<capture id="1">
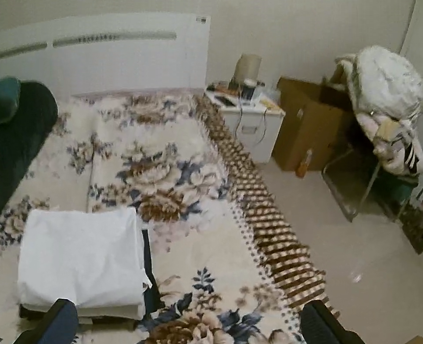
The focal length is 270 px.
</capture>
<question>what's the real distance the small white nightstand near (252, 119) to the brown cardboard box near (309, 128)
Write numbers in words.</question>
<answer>forty-four centimetres</answer>
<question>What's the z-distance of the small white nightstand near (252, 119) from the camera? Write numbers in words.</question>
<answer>one hundred sixty-five centimetres</answer>
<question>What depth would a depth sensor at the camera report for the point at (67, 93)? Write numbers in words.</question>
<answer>one hundred forty-five centimetres</answer>
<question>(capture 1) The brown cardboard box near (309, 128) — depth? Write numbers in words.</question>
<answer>one hundred seventy-eight centimetres</answer>
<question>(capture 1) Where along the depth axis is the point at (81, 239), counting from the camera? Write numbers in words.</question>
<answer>forty-eight centimetres</answer>
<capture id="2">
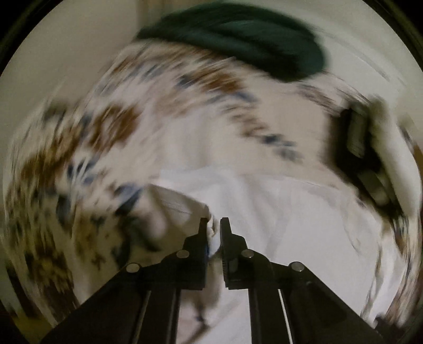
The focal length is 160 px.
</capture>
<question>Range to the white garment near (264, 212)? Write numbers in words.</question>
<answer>twenty-two centimetres</answer>
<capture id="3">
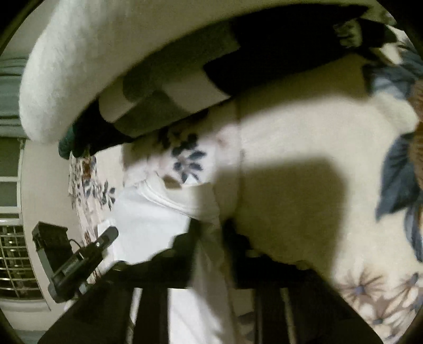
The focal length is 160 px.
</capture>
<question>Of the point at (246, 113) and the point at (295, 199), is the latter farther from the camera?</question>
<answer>no</answer>
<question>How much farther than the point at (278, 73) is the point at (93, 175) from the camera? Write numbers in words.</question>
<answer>thirty centimetres</answer>
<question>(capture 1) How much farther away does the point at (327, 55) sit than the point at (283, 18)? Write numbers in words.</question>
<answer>twenty-eight centimetres</answer>
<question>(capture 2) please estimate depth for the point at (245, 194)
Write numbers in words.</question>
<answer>twenty-three centimetres</answer>
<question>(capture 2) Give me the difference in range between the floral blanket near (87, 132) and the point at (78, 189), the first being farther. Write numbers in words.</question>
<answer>six centimetres</answer>
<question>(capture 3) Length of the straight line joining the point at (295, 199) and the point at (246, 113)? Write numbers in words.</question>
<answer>seven centimetres</answer>
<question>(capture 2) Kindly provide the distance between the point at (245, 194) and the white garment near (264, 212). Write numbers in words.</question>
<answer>four centimetres</answer>
